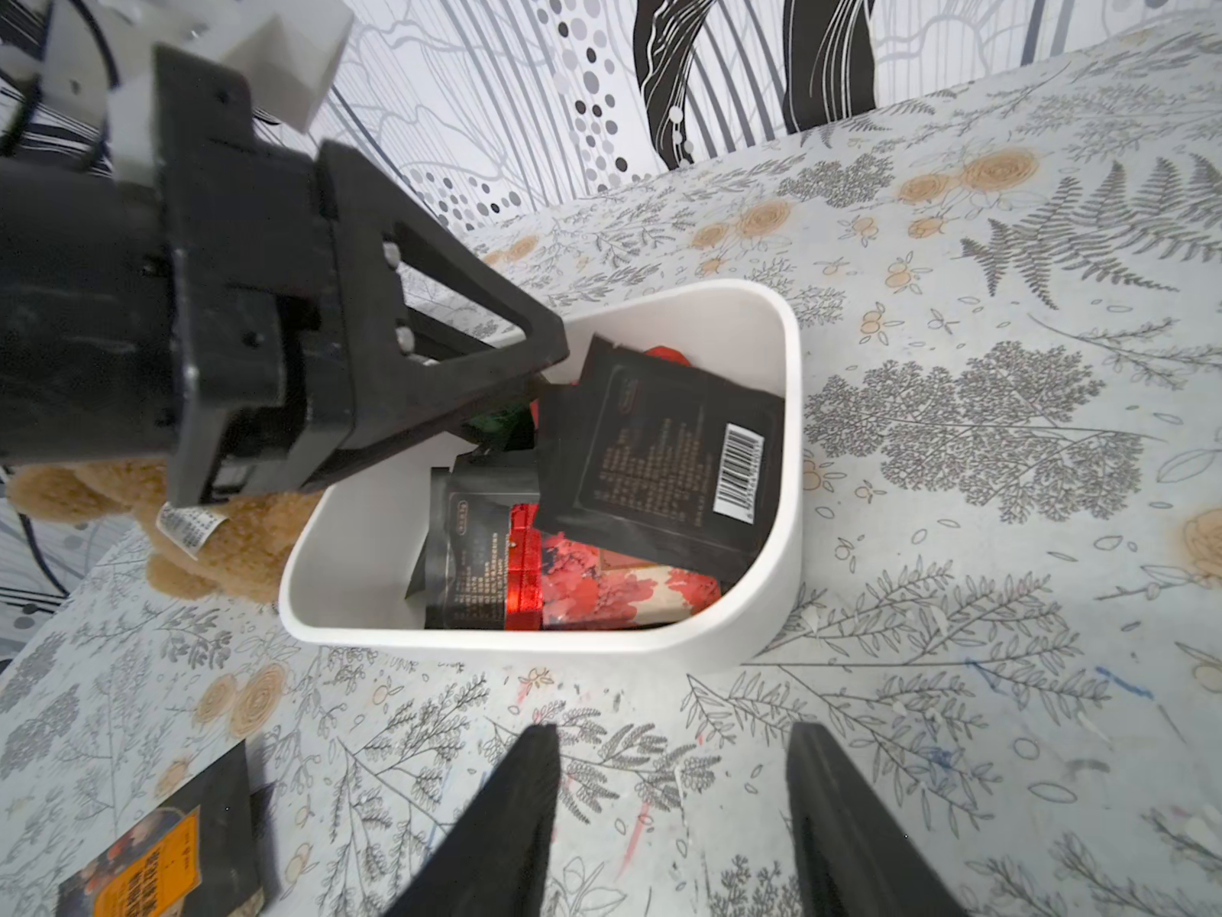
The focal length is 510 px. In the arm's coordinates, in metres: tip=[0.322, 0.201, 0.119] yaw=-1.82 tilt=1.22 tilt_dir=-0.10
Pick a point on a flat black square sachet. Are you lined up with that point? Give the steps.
Flat black square sachet: at (645, 476)
Spot straight below the gripper: (795, 837)
Gap right in the picture ≈ -0.027 m
Gap up in the picture ≈ 0.098 m
Picture right, in the arm's axes = (cos(yaw), sin(yaw)) = (cos(-1.82), sin(-1.82)) = (-0.247, -0.969)
Picture up, in the arm's axes = (-sin(yaw), cos(yaw)) = (0.969, -0.247)
Move = gap right * picture right + gap up * picture up = -0.027 * (-0.247, -0.969) + 0.098 * (0.969, -0.247) = (0.102, 0.002) m
New position = tip + move = (0.322, 0.201) + (0.102, 0.002) = (0.424, 0.203) m
Distance to move = sqrt(0.102^2 + 0.002^2) = 0.102 m
Lined up (within 0.02 m)? 0.102 >= 0.02, so no
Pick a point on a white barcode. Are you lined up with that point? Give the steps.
White barcode: at (741, 473)
Spot straight below the gripper: (795, 837)
Gap right in the picture ≈ 0.005 m, ignoring height (the point only appears left of the landing spot because of the viewpoint)
Gap up in the picture ≈ 0.100 m
Picture right, in the arm's axes = (cos(yaw), sin(yaw)) = (cos(-1.82), sin(-1.82)) = (-0.247, -0.969)
Picture up, in the arm's axes = (-sin(yaw), cos(yaw)) = (0.969, -0.247)
Move = gap right * picture right + gap up * picture up = 0.005 * (-0.247, -0.969) + 0.100 * (0.969, -0.247) = (0.096, -0.030) m
New position = tip + move = (0.322, 0.201) + (0.096, -0.030) = (0.418, 0.171) m
Distance to move = sqrt(0.096^2 + (-0.030)^2) = 0.101 m
Lined up (within 0.02 m)? 0.101 >= 0.02, so no
